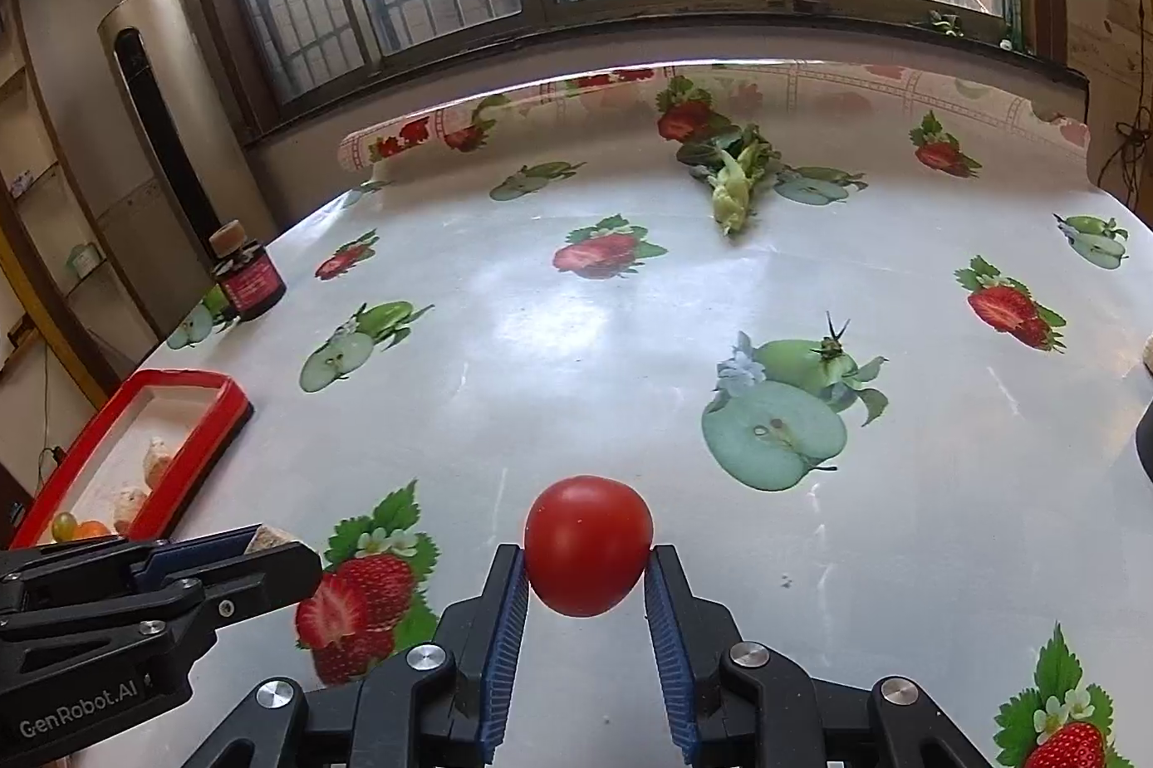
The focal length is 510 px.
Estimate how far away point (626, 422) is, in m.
0.217
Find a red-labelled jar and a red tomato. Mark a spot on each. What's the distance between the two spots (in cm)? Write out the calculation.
Red-labelled jar: pixel (247, 277), depth ≈ 38.1 cm
Red tomato: pixel (590, 529), depth ≈ 11.0 cm
Offset in the image plane ≈ 34.7 cm
Depth offset = 38.1 - 11.0 = 27.1 cm
Straight-line distance = sqrt(offset in the image plane^2 + depth offset^2) = sqrt(34.7^2 + 27.1^2) = 44.0 cm
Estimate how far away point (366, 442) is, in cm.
24.4
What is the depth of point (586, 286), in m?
0.297
